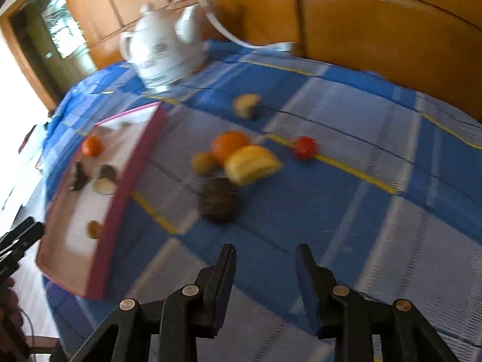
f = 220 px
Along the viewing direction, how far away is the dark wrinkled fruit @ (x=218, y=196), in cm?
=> Roughly 19.4 centimetres.
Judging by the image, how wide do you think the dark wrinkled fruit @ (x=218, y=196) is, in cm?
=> 3.9 centimetres, roughly.
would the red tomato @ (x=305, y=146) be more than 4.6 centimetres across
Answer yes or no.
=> no
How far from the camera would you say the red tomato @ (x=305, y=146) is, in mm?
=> Around 217 millimetres.
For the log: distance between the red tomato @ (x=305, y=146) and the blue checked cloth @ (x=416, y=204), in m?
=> About 0.133 metres, straight-line.
